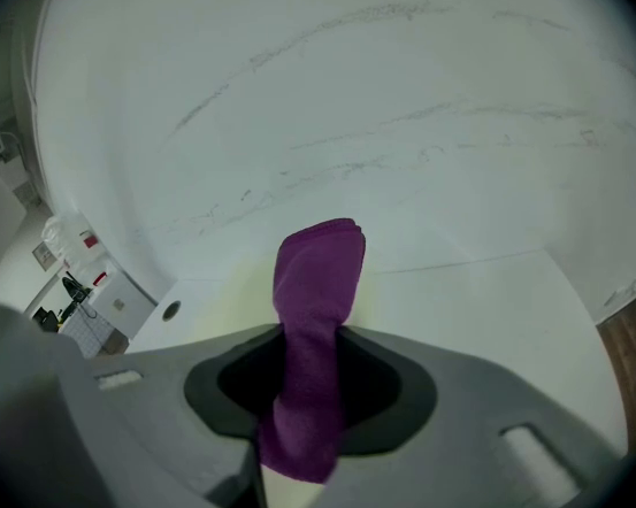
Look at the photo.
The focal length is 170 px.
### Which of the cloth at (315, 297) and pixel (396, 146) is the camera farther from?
pixel (396, 146)

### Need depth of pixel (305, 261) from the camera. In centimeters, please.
11 centimeters

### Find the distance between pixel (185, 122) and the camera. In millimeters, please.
159 millimeters

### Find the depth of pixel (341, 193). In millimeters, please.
201 millimeters

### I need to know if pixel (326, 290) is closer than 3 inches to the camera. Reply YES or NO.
NO

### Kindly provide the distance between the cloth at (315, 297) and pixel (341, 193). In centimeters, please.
14 centimeters

